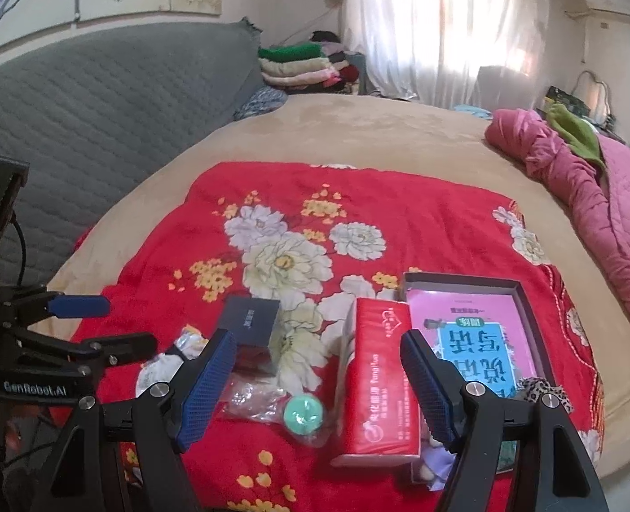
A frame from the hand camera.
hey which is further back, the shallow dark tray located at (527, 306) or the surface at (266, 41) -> surface at (266, 41)
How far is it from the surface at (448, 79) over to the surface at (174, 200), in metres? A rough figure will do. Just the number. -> 2.68
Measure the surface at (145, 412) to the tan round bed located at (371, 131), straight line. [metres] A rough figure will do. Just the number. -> 1.12
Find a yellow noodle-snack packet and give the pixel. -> no yellow noodle-snack packet visible
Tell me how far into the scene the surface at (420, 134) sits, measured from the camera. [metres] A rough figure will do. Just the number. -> 1.02
